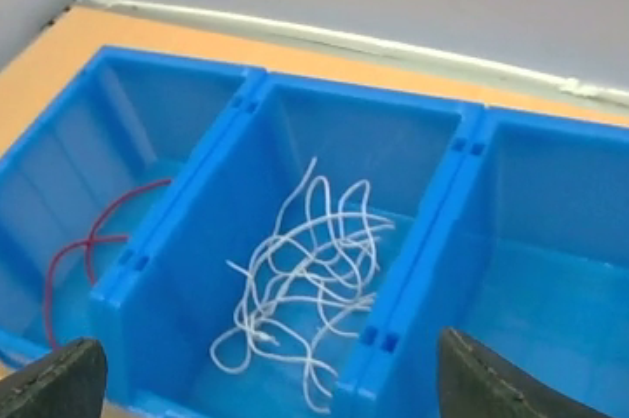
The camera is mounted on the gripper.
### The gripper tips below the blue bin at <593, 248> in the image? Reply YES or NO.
YES

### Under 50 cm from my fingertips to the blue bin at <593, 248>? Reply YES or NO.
YES

